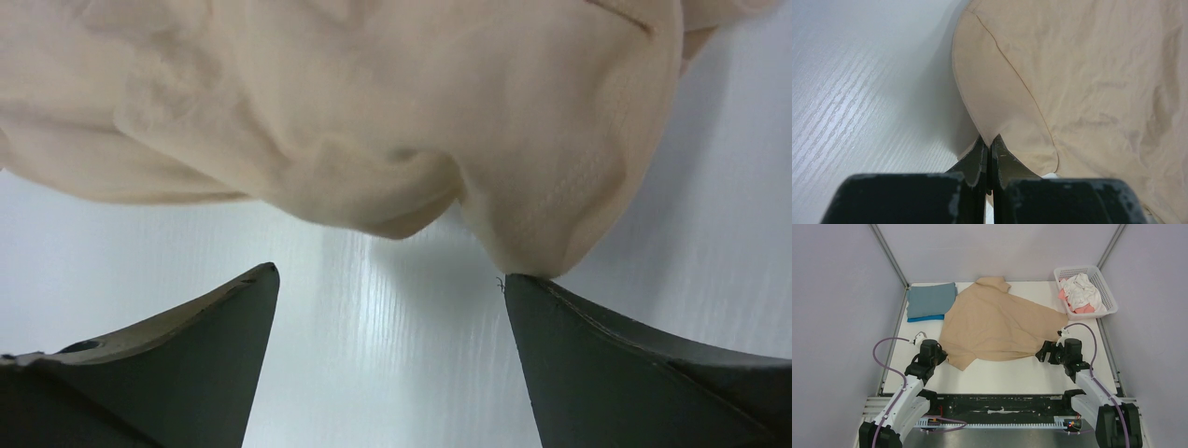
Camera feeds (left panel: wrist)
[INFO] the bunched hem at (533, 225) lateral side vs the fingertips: Right
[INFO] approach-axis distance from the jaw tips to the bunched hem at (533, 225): 0.007 meters
